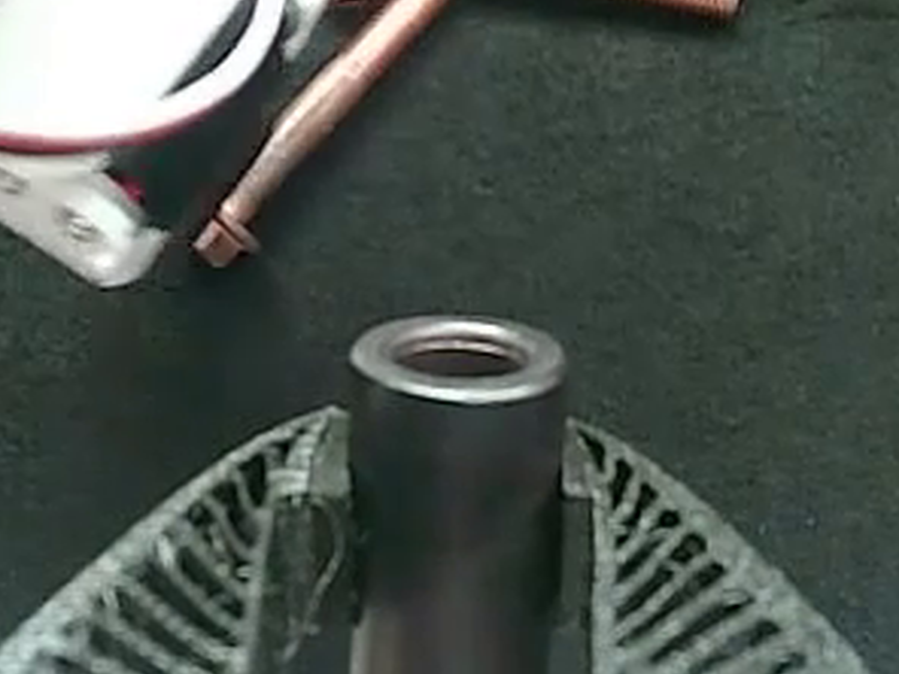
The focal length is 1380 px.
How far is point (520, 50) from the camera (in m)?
0.280
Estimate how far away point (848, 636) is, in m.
0.245
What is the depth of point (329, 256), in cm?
27.7
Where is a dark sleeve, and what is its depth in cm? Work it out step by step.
Position in the image: (457, 569)
Edge pixels: (359, 544), (563, 544)
Size in the image = 563 − 359 = 204 px
Actual size ≈ 1.8 cm
Distance from the camera = focal length × actual size / size in the image = 1380 × 1.8 / 204 = 12.2 cm
